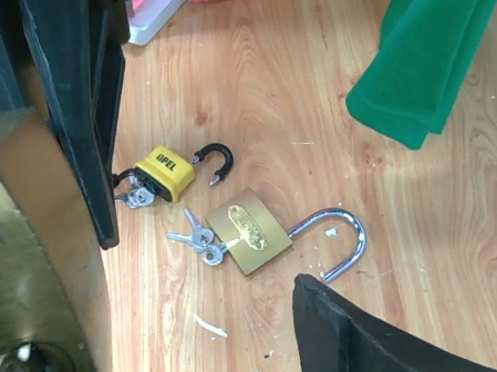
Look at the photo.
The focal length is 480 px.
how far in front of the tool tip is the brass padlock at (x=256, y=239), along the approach 17.7 cm
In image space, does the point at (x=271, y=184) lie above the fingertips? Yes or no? yes
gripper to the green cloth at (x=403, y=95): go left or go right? right
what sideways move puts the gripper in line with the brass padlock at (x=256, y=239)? right by 5.9 cm
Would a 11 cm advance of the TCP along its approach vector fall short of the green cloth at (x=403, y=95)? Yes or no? yes
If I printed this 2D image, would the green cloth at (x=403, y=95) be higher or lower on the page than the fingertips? higher
